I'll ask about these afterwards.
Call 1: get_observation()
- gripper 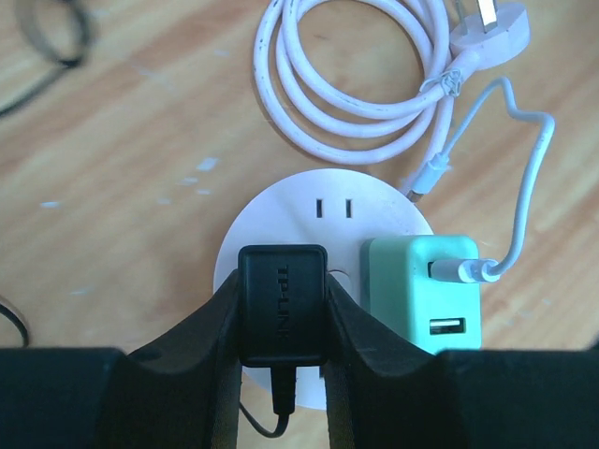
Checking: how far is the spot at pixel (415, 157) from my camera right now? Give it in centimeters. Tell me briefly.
Maybe 21.6 cm.
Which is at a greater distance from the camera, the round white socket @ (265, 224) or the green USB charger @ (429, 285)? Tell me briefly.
Probably the round white socket.
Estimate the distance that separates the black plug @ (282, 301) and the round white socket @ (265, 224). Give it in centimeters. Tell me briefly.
That's roughly 5.7 cm.
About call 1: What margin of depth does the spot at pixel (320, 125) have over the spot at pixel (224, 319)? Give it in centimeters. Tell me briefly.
Roughly 10.3 cm farther from the camera.
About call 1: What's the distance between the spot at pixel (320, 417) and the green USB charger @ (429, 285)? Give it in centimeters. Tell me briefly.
Best guess: 10.6 cm.
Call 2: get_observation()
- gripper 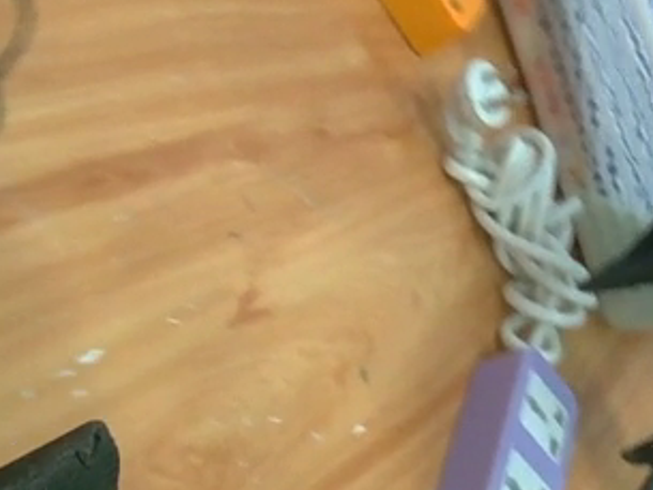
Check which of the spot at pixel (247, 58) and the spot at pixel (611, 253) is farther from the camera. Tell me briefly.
Looks like the spot at pixel (611, 253).
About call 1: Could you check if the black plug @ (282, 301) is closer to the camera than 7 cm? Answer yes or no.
No.
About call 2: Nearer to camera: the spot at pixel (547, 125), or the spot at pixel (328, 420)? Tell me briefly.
Should be the spot at pixel (328, 420).
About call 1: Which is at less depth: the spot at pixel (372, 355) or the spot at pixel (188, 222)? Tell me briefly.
The closer one is the spot at pixel (372, 355).
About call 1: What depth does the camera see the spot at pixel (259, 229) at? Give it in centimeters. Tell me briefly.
I'd say 16.5 cm.
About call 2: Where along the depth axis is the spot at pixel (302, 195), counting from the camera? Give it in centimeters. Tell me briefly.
I'd say 40.8 cm.
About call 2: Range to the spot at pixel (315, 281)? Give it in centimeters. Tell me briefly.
39.4 cm.
